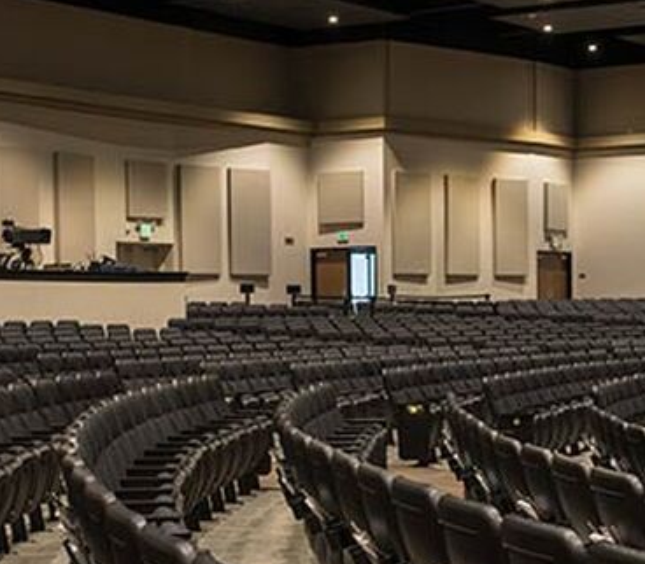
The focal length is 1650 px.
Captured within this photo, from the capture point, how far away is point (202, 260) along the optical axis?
1081 inches

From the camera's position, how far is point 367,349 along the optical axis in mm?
15818

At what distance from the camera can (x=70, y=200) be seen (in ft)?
82.8

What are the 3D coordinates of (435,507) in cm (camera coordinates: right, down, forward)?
(27, 54, 393)

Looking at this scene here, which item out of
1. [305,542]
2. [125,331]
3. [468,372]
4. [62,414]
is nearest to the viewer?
[305,542]

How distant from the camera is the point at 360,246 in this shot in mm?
28490

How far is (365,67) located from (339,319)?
8.69 m

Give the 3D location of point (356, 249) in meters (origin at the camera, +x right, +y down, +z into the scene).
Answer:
(0.59, -0.55, 28.51)

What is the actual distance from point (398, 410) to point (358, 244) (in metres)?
17.2

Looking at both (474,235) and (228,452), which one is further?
(474,235)

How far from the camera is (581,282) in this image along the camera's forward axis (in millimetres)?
31748

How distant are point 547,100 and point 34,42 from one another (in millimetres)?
10772

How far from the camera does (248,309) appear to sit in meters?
24.0

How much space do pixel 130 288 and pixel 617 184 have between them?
13.2 metres

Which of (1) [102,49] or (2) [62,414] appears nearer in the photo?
(2) [62,414]

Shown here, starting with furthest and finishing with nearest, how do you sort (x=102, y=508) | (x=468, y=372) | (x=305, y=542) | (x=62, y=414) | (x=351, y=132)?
1. (x=351, y=132)
2. (x=468, y=372)
3. (x=62, y=414)
4. (x=305, y=542)
5. (x=102, y=508)

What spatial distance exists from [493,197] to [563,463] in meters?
25.3

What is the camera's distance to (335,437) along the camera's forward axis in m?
9.08

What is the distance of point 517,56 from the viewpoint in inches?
1209

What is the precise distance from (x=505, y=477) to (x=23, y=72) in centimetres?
1921

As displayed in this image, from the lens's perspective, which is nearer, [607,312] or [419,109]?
[607,312]

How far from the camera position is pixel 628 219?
31.2 m

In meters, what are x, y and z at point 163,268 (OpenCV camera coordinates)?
(-2.56, -0.21, 26.96)
